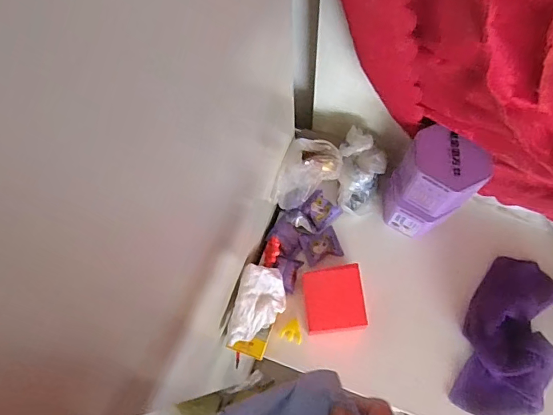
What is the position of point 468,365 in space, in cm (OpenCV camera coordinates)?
(28.5, 23.4, 65.2)

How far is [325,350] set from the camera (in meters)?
0.692

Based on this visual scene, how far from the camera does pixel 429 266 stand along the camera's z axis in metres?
0.709

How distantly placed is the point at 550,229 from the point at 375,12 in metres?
0.490

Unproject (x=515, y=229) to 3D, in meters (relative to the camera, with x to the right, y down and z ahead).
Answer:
(0.394, 0.037, 0.719)

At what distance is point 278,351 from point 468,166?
15.06 inches

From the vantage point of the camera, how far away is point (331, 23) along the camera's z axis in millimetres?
530

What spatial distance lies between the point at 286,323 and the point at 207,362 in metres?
0.133

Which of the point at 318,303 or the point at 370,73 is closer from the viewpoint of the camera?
the point at 370,73

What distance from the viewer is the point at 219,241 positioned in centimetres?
48.3

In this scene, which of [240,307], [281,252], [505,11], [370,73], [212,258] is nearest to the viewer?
[505,11]

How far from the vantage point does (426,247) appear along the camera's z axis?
28.07 inches

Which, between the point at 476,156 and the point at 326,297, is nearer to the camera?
the point at 476,156

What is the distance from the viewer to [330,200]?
73.5 centimetres

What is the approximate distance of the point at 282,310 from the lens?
0.675 m

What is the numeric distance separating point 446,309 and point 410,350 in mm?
86

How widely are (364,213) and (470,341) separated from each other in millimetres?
251

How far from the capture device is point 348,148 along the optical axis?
0.681 m

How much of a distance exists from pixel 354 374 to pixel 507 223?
346mm

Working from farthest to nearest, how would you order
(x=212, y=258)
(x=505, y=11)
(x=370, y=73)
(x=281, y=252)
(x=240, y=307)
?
1. (x=281, y=252)
2. (x=240, y=307)
3. (x=370, y=73)
4. (x=212, y=258)
5. (x=505, y=11)

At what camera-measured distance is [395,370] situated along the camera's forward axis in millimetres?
686

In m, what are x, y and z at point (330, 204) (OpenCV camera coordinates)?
(0.089, -0.006, 0.736)

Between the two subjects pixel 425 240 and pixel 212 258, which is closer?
pixel 212 258
